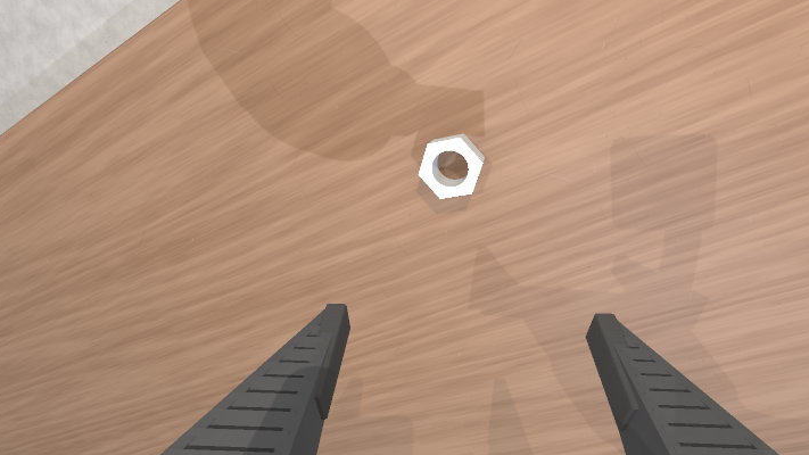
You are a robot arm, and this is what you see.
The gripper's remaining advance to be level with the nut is eleven centimetres.
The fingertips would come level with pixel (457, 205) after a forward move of eleven centimetres.
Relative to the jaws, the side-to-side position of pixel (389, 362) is five centimetres to the left.
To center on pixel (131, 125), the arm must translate left.
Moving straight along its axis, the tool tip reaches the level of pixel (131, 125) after sixteen centimetres.
